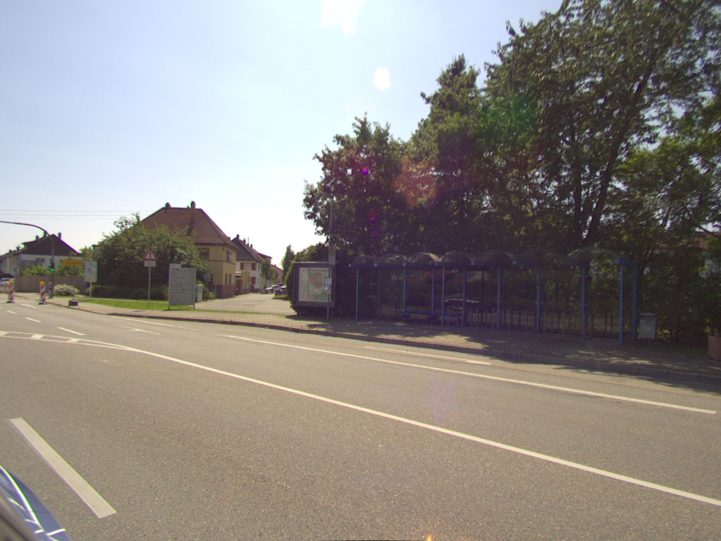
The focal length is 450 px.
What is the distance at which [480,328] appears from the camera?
16467 millimetres

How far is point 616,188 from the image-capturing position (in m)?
14.1

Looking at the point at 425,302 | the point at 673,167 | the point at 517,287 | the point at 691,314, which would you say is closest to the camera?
the point at 673,167

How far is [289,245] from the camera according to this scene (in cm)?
5652

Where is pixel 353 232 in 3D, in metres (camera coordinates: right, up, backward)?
(-0.29, 1.70, -20.79)

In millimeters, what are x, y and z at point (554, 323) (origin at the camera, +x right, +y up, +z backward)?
(6710, -1764, -15334)

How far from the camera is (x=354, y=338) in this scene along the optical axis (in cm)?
1470

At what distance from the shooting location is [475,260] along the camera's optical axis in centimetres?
1832

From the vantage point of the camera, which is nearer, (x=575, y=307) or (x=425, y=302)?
(x=575, y=307)

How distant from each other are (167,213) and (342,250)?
48262mm

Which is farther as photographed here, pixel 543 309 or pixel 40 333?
pixel 543 309

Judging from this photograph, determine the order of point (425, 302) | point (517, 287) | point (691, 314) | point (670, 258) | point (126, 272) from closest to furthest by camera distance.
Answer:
point (691, 314)
point (670, 258)
point (517, 287)
point (425, 302)
point (126, 272)

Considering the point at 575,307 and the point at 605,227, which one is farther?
the point at 575,307

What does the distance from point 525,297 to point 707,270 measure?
649 centimetres

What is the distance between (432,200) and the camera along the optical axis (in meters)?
17.1

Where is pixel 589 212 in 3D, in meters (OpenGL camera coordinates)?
(6.82, 1.67, -13.15)

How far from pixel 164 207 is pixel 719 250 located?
62.7 m

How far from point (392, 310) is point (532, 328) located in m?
6.64

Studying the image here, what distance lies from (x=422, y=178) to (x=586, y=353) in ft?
38.8

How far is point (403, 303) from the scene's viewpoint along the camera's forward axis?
19.7 metres

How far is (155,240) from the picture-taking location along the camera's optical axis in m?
47.3

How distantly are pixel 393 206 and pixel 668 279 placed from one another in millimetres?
11020

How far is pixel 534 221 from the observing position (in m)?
15.7
